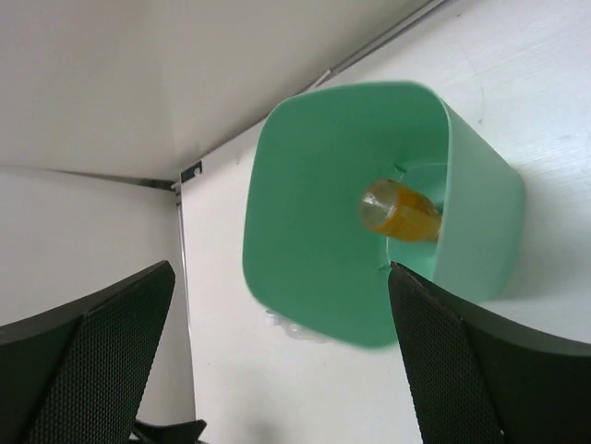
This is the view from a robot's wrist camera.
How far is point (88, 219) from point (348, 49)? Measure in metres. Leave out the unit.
0.739

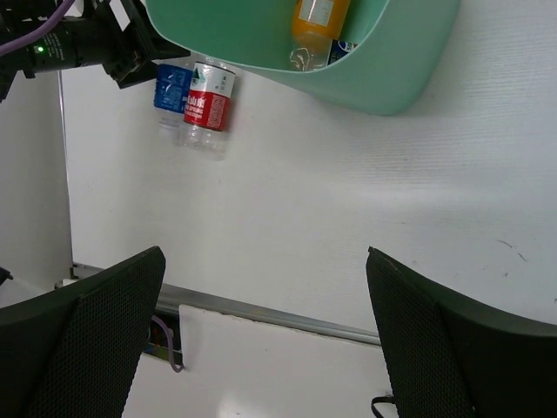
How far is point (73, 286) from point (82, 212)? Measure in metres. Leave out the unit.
0.792

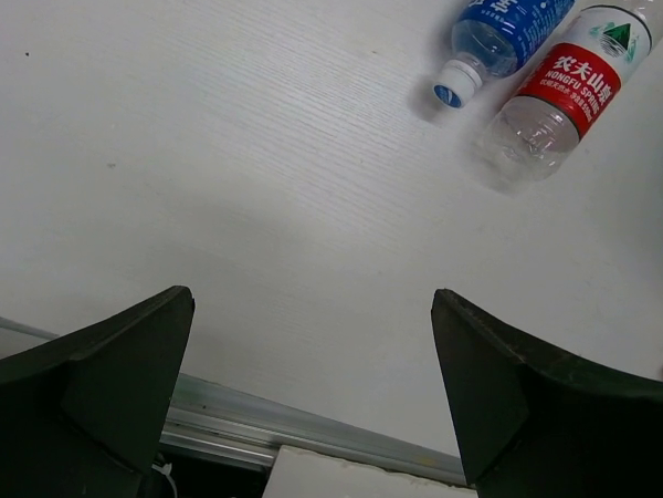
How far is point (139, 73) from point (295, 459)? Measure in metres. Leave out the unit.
0.328

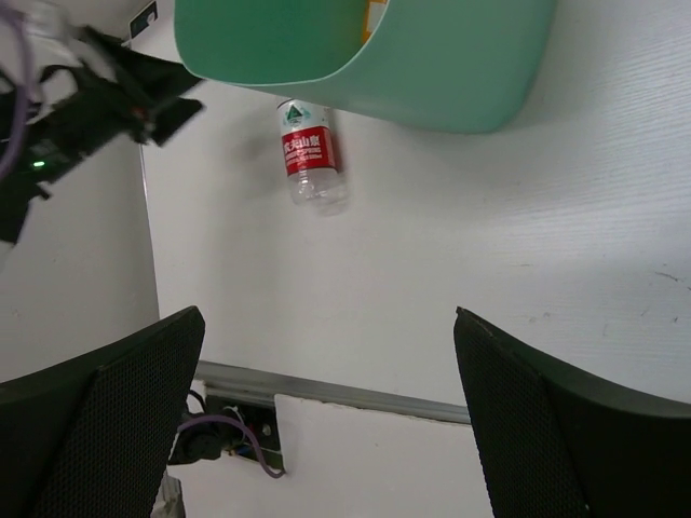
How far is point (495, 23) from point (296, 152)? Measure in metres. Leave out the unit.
0.287

